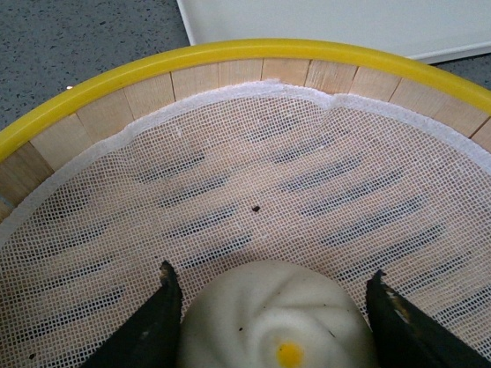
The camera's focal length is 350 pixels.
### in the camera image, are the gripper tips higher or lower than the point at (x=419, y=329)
higher

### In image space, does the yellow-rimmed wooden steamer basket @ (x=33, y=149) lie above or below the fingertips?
above

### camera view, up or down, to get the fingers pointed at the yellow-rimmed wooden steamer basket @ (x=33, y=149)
up

